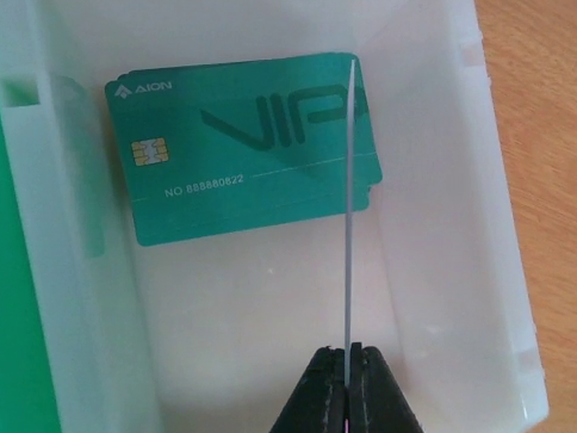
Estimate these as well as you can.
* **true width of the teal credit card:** 60 millimetres.
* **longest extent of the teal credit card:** 92 millimetres.
